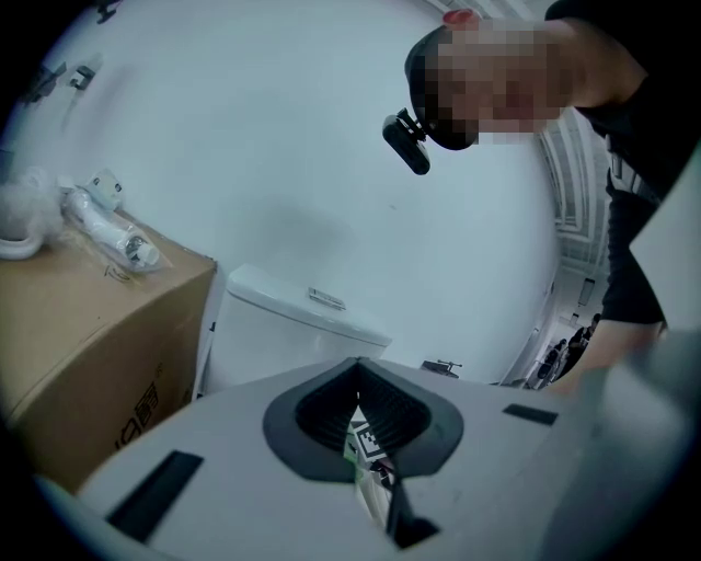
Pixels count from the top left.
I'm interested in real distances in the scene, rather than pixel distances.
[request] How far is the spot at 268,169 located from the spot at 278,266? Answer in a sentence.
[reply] The straight-line distance between the spot at 268,169 and the spot at 278,266 is 271 mm.
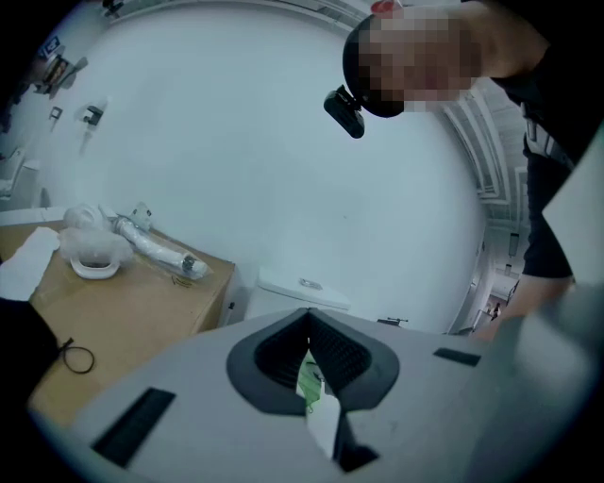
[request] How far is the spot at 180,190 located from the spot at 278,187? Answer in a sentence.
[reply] The straight-line distance between the spot at 180,190 and the spot at 278,187 is 427 mm.
